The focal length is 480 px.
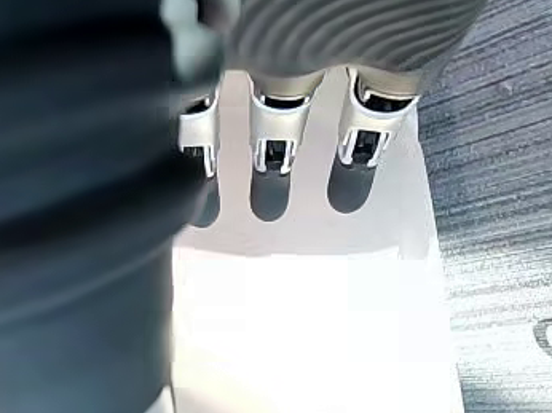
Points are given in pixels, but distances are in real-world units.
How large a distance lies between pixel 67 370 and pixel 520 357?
1.764 ft

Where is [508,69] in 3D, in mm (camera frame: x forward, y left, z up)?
(534, -235, 138)

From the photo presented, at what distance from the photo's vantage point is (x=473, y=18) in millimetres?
97

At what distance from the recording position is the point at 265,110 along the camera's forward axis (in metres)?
0.144

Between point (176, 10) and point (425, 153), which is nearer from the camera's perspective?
point (176, 10)

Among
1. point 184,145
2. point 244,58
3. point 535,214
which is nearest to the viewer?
point 244,58

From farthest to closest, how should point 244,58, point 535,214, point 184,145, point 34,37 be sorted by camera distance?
1. point 535,214
2. point 184,145
3. point 244,58
4. point 34,37

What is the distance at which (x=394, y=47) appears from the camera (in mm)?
96

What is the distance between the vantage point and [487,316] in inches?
20.61

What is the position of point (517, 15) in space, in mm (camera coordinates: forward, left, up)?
(537, -243, 192)

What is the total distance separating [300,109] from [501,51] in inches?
18.52

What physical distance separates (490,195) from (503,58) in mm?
141

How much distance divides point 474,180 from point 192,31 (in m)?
0.521

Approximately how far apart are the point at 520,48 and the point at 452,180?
144 mm

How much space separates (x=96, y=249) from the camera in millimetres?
61

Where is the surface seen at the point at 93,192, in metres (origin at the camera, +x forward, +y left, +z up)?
(0.059, 0.023, 0.002)

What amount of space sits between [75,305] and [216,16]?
4.3 cm

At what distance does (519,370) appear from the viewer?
50.5cm

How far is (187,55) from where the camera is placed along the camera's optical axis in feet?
0.209

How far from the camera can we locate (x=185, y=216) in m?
0.071

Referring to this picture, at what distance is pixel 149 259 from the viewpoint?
0.224 ft

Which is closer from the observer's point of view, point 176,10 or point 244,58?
point 176,10

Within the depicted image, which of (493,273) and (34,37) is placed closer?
(34,37)
